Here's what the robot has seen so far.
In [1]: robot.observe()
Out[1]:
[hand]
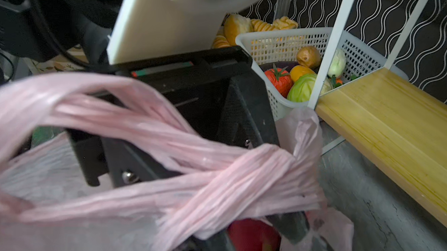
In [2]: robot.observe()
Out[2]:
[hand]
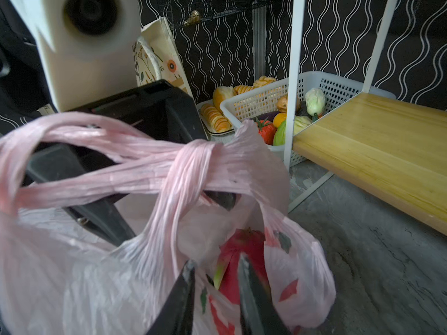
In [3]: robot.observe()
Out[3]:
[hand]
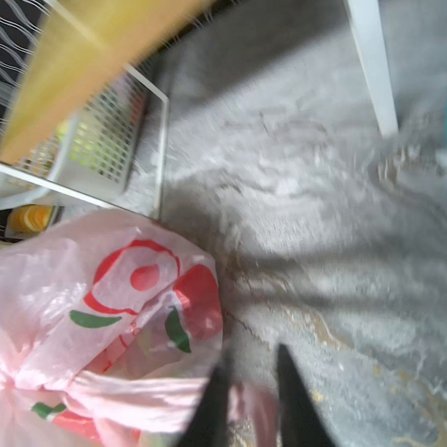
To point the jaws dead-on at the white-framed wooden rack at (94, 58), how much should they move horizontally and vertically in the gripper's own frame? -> Left 3.5 in and up 3.9 in.
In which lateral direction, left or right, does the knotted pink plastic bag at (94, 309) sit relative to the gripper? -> Left.
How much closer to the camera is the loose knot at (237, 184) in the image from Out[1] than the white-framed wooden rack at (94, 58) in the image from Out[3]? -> 2.3 in.
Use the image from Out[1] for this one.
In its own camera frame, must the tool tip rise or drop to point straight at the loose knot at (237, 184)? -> Up.
